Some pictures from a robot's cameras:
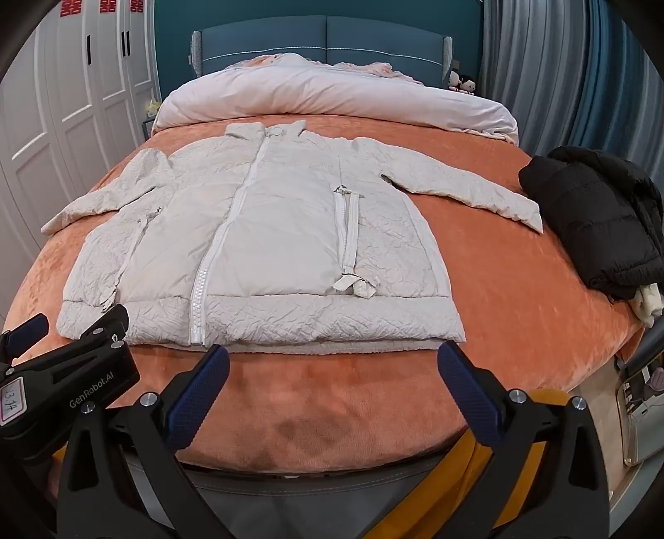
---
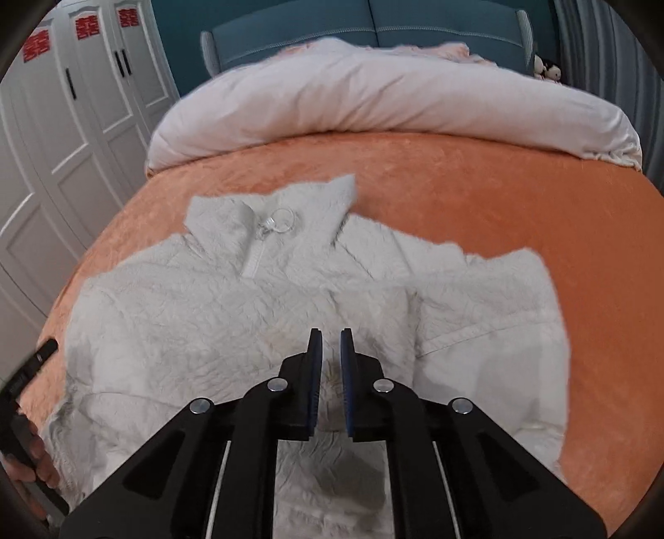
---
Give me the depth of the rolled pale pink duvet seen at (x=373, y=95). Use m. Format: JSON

{"answer_m": 0.440}

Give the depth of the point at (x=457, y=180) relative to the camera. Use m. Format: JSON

{"answer_m": 0.330}

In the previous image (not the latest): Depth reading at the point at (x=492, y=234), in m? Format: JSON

{"answer_m": 0.390}

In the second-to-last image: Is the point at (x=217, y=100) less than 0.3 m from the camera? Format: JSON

{"answer": false}

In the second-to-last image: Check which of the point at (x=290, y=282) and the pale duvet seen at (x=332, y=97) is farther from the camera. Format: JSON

{"answer": "pale duvet seen at (x=332, y=97)"}

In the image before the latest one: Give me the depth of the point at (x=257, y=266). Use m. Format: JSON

{"answer_m": 0.248}

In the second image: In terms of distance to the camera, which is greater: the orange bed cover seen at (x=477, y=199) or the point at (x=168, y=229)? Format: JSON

{"answer": "point at (x=168, y=229)"}

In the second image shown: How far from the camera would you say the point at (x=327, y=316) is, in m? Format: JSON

{"answer_m": 0.167}

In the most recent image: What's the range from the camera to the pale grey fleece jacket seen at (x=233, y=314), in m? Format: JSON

{"answer_m": 0.184}

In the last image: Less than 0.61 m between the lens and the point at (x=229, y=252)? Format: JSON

{"answer": true}

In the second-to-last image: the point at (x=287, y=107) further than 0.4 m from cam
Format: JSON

{"answer": true}

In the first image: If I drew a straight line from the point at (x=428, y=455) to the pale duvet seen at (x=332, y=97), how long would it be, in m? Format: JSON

{"answer_m": 1.064}

